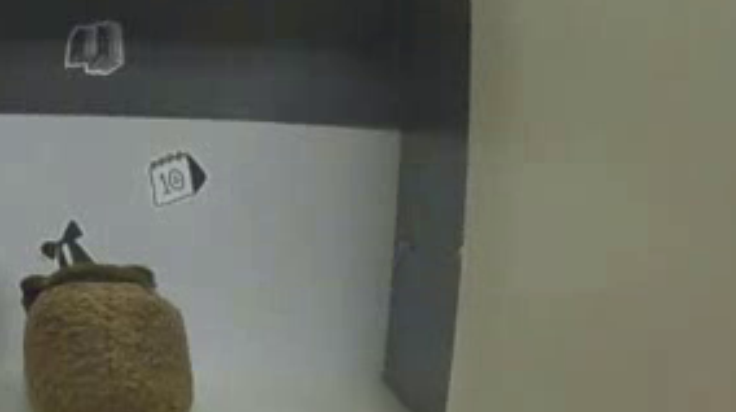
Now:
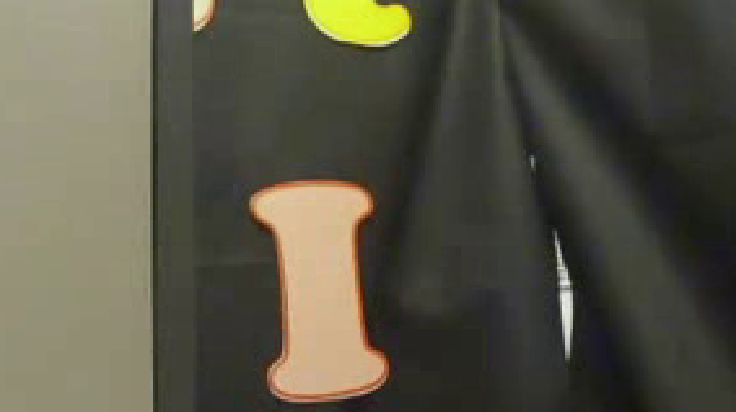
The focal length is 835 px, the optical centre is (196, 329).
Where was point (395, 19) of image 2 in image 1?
out of view
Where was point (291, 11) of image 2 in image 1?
out of view
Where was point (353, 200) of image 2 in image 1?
hidden
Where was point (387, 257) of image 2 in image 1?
hidden
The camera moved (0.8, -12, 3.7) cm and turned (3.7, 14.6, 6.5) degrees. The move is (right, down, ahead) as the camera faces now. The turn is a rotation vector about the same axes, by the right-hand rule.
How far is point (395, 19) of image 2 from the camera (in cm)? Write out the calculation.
Same point in image 1: out of view, so can't triangulate
Depth ≈ 129.6 cm
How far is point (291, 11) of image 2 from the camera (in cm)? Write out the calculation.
Same point in image 1: out of view, so can't triangulate
Depth ≈ 121.8 cm
